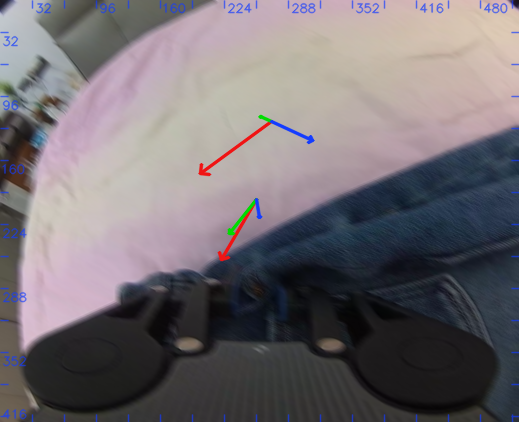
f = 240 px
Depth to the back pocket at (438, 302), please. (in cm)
~10.8 centimetres
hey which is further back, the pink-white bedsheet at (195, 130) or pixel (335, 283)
The pink-white bedsheet at (195, 130)
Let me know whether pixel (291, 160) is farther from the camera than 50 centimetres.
No
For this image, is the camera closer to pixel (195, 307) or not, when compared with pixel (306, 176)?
Yes
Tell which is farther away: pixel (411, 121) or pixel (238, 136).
Pixel (238, 136)
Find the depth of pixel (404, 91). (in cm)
~18.3 centimetres
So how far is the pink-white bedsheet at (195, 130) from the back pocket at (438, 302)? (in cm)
~27.4 centimetres
